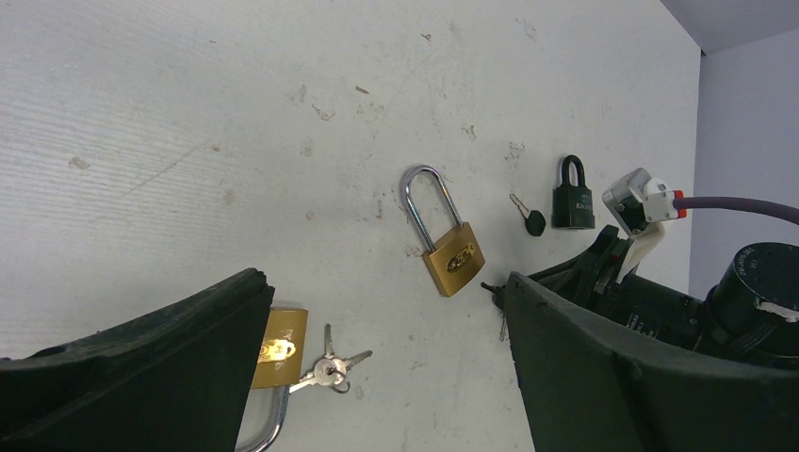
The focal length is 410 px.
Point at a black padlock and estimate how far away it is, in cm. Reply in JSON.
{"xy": [573, 201], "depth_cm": 46.3}
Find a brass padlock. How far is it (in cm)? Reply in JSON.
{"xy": [453, 254], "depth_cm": 36.1}
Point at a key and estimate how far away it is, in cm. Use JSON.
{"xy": [533, 218], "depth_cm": 44.8}
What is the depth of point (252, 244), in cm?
27.3
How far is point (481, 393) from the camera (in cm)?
40.5
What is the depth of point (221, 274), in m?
0.26
